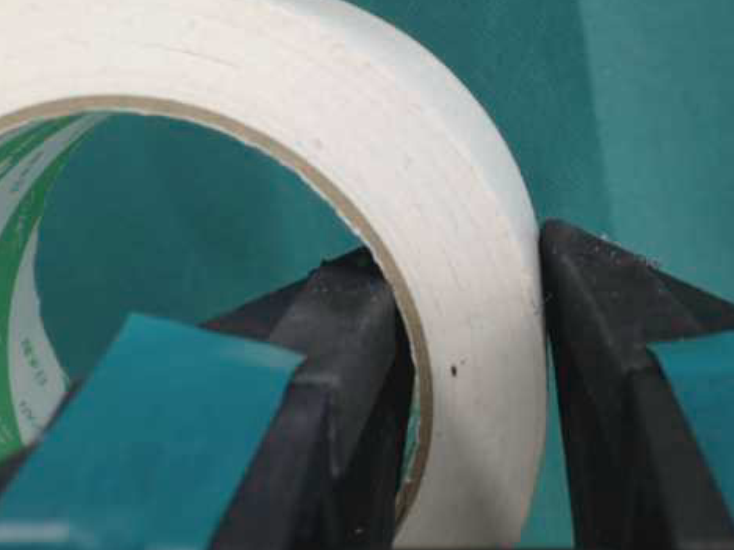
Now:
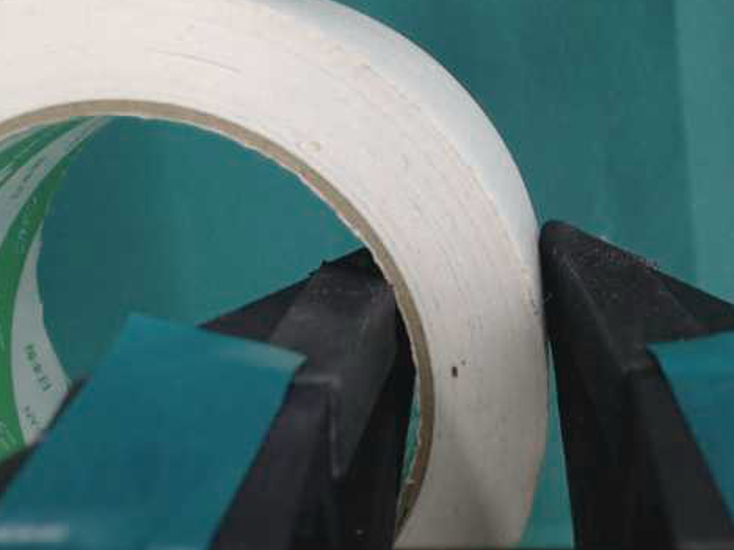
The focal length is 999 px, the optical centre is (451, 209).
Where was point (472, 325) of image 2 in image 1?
moved
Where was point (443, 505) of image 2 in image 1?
moved
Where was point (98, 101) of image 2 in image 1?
moved
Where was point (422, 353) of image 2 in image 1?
moved
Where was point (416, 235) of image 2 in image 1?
moved
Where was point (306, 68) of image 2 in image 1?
moved
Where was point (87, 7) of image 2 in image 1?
moved
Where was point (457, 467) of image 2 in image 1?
moved
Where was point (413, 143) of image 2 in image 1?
moved
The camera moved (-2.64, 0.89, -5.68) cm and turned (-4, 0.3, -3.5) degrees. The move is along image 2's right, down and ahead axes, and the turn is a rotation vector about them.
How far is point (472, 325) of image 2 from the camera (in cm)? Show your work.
Match in image 1: it moved, so can't triangulate
Estimated depth ≈ 12.3 cm
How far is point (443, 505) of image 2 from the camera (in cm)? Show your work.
Match in image 1: it moved, so can't triangulate
Estimated depth ≈ 13.0 cm
